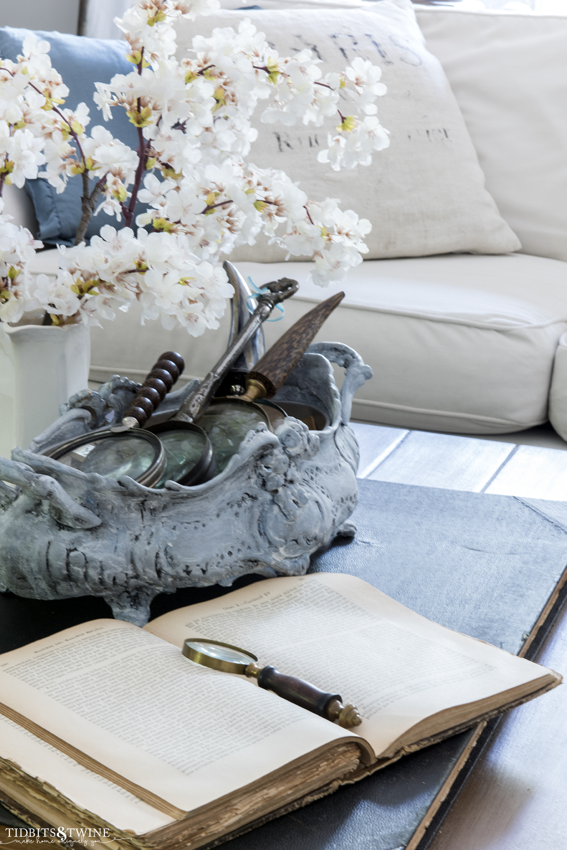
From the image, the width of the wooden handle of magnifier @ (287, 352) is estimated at 3.0 centimeters.
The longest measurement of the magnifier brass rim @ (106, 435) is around 11.1 centimeters.
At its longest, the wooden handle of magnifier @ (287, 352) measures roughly 14.6 centimeters.
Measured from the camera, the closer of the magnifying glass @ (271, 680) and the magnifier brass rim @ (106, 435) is the magnifying glass.
